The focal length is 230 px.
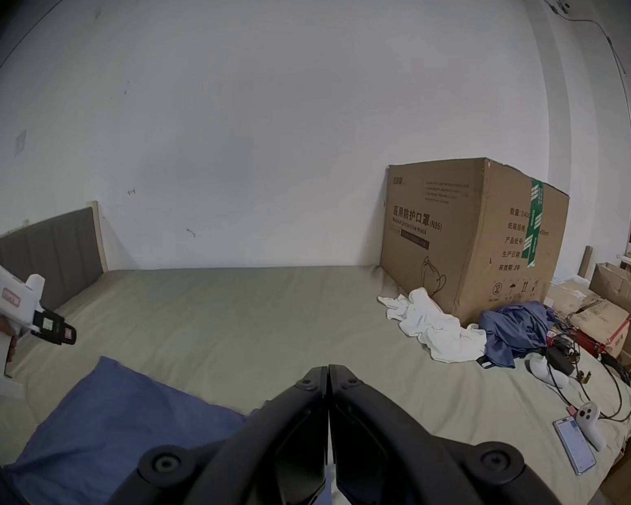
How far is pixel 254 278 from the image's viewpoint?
3.031 ft

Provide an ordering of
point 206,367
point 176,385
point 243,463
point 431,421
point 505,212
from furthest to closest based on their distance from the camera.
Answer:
point 505,212, point 206,367, point 176,385, point 431,421, point 243,463

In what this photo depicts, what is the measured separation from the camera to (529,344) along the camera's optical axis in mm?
414

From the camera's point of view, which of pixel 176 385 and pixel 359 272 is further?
pixel 359 272

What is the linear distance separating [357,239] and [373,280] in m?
0.247

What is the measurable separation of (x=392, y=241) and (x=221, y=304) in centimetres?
73.6

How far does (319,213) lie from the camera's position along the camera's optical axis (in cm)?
104.5

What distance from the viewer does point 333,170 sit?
994 millimetres

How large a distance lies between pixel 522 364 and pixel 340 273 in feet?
2.556

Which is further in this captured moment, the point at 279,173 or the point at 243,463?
the point at 279,173

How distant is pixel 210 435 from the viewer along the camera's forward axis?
27.3 centimetres

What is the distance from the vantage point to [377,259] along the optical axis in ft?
3.730

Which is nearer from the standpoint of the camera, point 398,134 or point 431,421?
point 431,421

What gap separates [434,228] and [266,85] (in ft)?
2.983

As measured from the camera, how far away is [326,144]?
95.7cm

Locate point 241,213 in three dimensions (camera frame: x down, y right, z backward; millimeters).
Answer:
(-178, -330, -1006)

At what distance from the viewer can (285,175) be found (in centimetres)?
98.0

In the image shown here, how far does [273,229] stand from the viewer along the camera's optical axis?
1042 millimetres

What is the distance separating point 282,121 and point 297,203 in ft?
1.231

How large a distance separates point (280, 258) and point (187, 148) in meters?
0.681

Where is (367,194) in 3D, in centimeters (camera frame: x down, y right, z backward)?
(-27.2, 23.9, -104.1)

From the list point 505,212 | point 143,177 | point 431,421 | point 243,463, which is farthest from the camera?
point 143,177

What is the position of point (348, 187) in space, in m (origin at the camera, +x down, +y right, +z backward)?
(-0.295, 0.147, -1.023)
